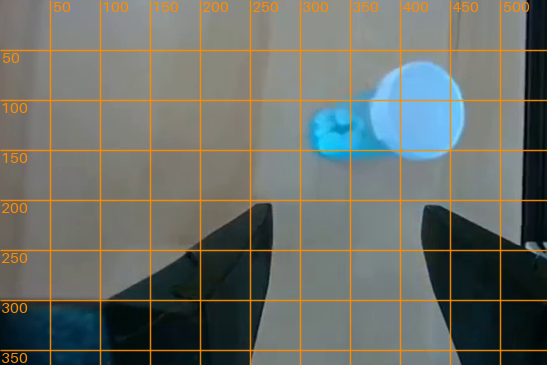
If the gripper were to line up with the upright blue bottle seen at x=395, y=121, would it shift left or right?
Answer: right
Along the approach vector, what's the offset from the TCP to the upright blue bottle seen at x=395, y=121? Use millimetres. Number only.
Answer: 9
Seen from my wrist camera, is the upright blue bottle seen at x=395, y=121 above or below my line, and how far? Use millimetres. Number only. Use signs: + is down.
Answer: -27
